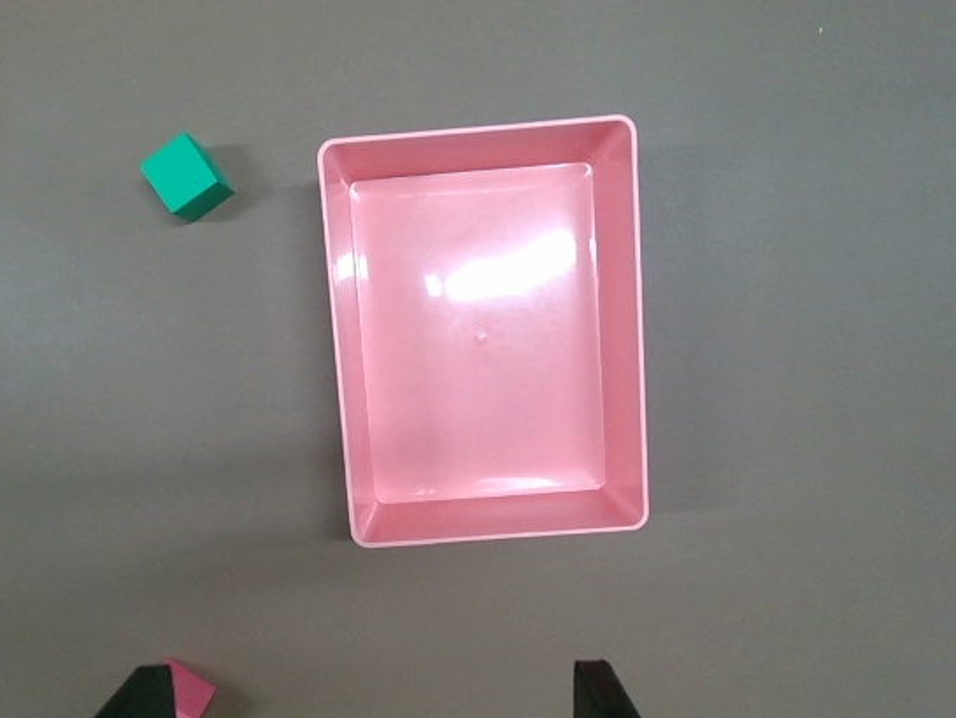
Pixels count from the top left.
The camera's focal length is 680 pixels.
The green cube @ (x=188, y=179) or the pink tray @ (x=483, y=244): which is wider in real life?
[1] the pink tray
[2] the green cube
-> [1]
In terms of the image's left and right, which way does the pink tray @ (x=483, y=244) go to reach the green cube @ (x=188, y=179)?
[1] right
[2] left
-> [2]
